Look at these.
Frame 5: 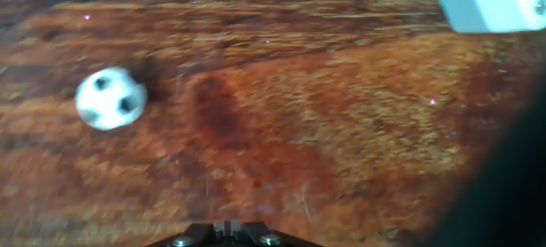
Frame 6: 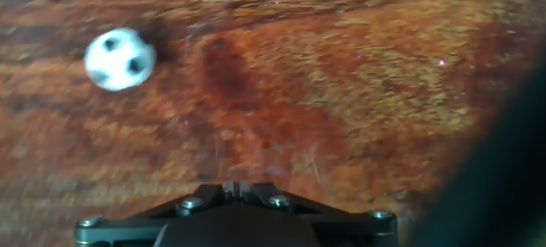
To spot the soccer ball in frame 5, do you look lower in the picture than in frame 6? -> yes
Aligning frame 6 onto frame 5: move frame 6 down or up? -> down
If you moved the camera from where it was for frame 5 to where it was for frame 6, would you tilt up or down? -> down
